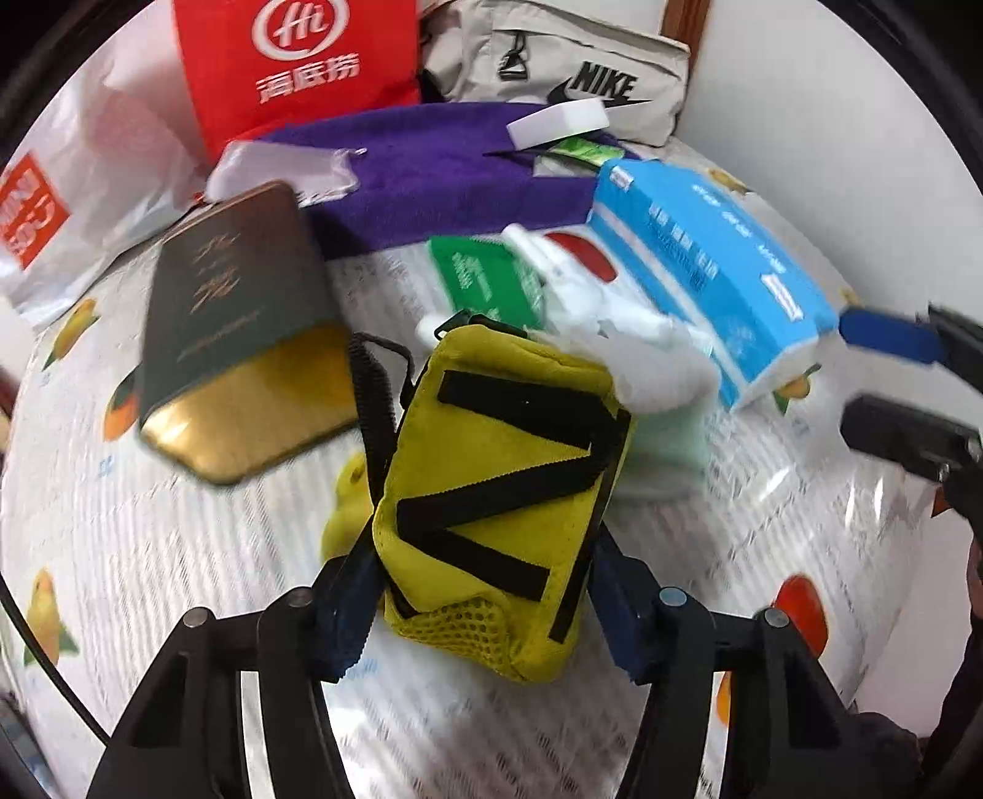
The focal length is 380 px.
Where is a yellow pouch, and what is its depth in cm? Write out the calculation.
Pixel: (513, 431)
Edges: (388, 470), (596, 530)
Size in the image = √((596 - 388)² + (530 - 470)²) = 216 px
Actual size ≈ 6.2 cm
Distance = focal length · actual size / size in the image = 380 · 6.2 / 216 = 10.9 cm
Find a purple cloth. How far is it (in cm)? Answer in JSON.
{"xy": [424, 173], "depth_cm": 24.1}
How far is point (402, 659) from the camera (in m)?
0.107
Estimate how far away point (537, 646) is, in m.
0.089
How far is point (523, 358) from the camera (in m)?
0.112
